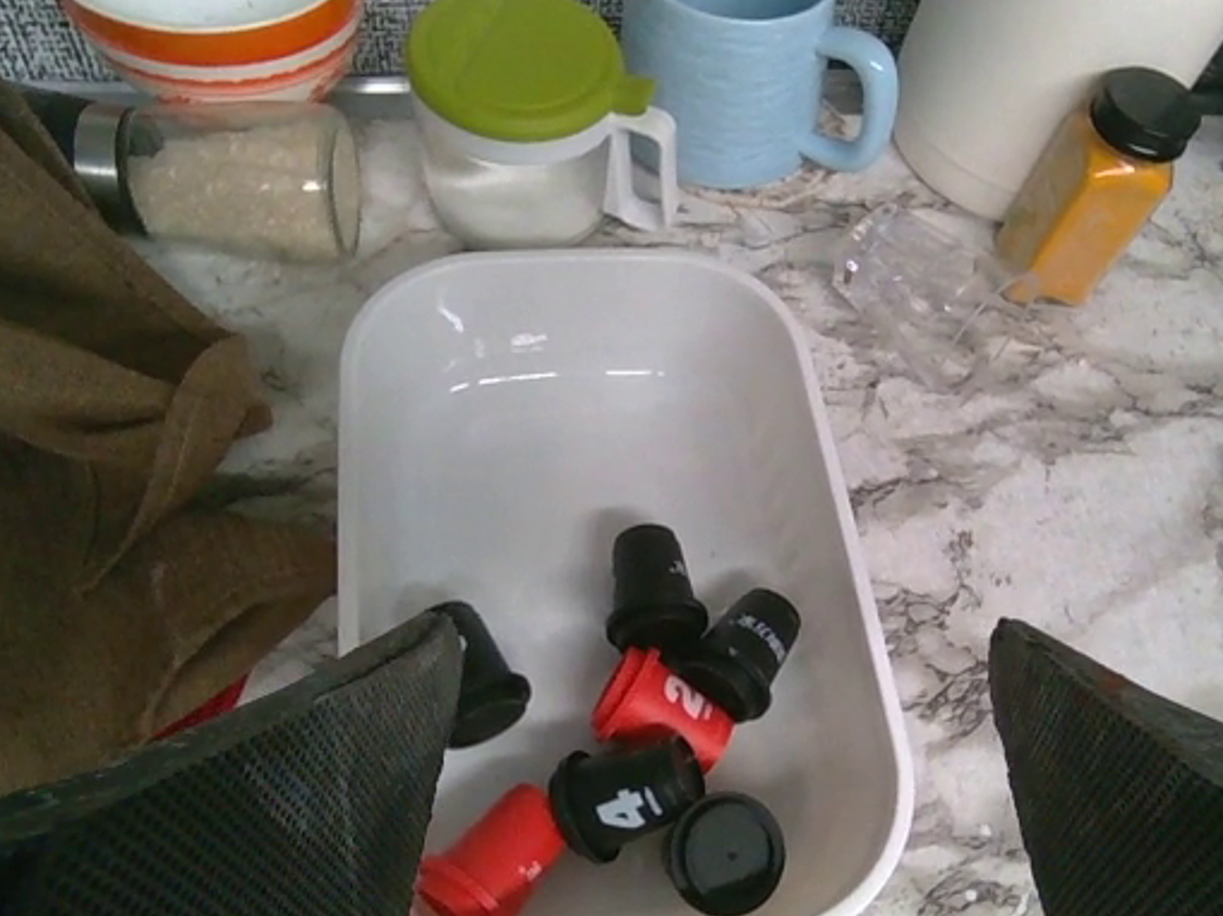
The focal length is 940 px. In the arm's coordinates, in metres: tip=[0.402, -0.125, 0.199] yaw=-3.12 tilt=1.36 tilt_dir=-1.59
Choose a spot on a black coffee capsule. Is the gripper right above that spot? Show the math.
Black coffee capsule: at (612, 797)
Where the gripper would land: (617, 815)
Offset right in the image ≈ -0.002 m
Offset up in the image ≈ 0.005 m
Image right, in the arm's axes = (cos(yaw), sin(yaw)) = (cos(-3.12), sin(-3.12)) = (-1.000, -0.022)
Image up, in the arm's axes = (-sin(yaw), cos(yaw)) = (0.022, -1.000)
Move = offset right × image right + offset up × image up = -0.002 × (-1.000, -0.022) + 0.005 × (0.022, -1.000) = (0.002, -0.005) m
Goal = tip + move = (0.402, -0.125) + (0.002, -0.005) = (0.404, -0.130) m
Distance to move = √(0.002² + (-0.005)²) = 0.005 m
Lined up (within 0.02 m)? 0.005 < 0.02, so yes
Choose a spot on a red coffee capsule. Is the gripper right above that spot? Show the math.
Red coffee capsule: at (478, 886)
Where the gripper would land: (617, 815)
Offset right in the image ≈ -0.039 m
Offset up in the image ≈ -0.021 m
Image right, in the arm's axes = (cos(yaw), sin(yaw)) = (cos(-3.12), sin(-3.12)) = (-1.000, -0.022)
Image up, in the arm's axes = (-sin(yaw), cos(yaw)) = (0.022, -1.000)
Move = offset right × image right + offset up × image up = -0.039 × (-1.000, -0.022) + (-0.021) × (0.022, -1.000) = (0.039, 0.022) m
Goal = tip + move = (0.402, -0.125) + (0.039, 0.022) = (0.441, -0.103) m
Distance to move = √(0.039² + 0.022²) = 0.045 m
Lined up (within 0.02 m)? 0.045 ≥ 0.02, so no
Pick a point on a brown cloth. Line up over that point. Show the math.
Brown cloth: at (121, 603)
Where the gripper would land: (617, 815)
Offset right in the image ≈ -0.165 m
Offset up in the image ≈ 0.066 m
Image right, in the arm's axes = (cos(yaw), sin(yaw)) = (cos(-3.12), sin(-3.12)) = (-1.000, -0.022)
Image up, in the arm's axes = (-sin(yaw), cos(yaw)) = (0.022, -1.000)
Move = offset right × image right + offset up × image up = -0.165 × (-1.000, -0.022) + 0.066 × (0.022, -1.000) = (0.166, -0.062) m
Goal = tip + move = (0.402, -0.125) + (0.166, -0.062) = (0.568, -0.187) m
Distance to move = √(0.166² + (-0.062)²) = 0.177 m
Already lined up (within 0.02 m)? 0.177 ≥ 0.02, so no
